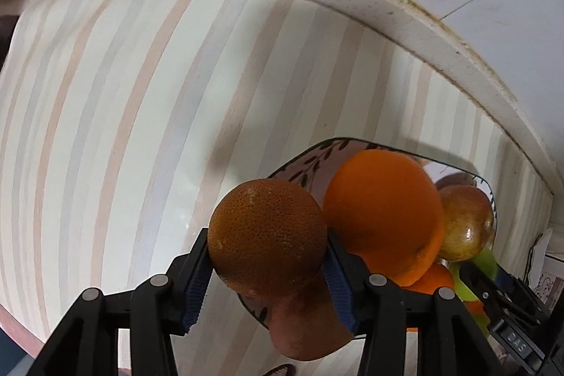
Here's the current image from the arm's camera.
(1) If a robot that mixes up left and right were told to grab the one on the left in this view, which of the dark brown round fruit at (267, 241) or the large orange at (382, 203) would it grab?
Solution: the large orange
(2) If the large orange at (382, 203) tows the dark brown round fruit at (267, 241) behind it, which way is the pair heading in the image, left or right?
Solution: right
